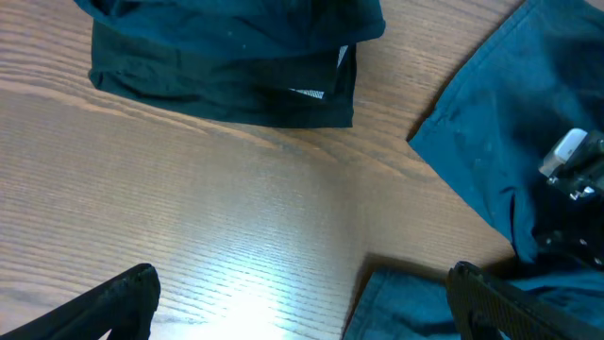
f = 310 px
[INFO] distance from camera to pixel column 571, row 187 (inches): 9.4
[INFO] camera range to pixel column 393, row 19 (inches): 13.2
[INFO] pixel column 359, row 38 camera range (inches): 10.8
